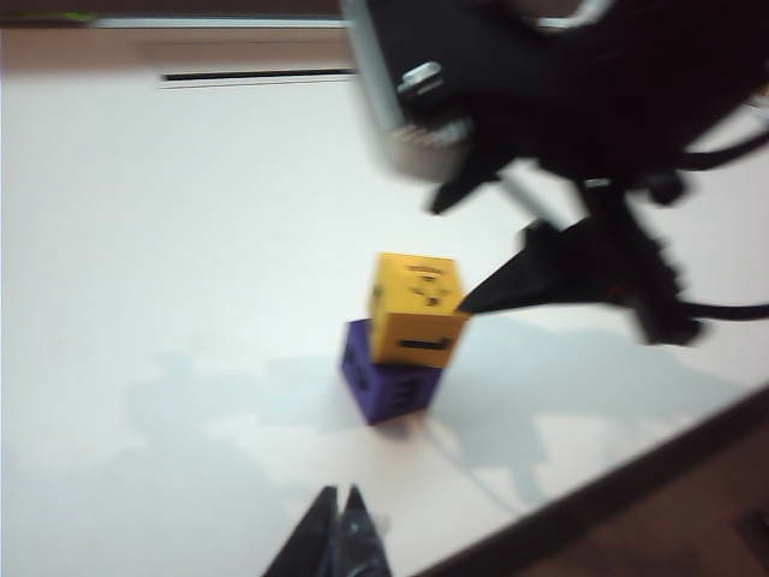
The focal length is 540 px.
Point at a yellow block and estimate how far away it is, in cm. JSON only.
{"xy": [415, 325], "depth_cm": 31.5}
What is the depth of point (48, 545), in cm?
27.7
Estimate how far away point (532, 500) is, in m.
0.35
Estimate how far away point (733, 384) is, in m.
0.47
